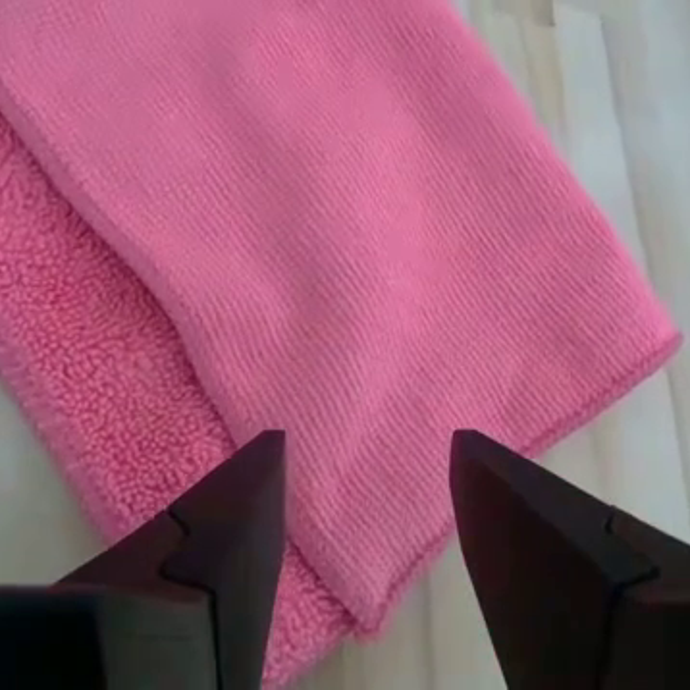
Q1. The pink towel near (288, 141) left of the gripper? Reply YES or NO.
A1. YES.

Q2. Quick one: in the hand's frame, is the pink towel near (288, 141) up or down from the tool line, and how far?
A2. You'd move 4.8 centimeters up.

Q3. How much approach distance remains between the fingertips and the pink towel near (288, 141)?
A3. Estimated 7.8 centimeters.

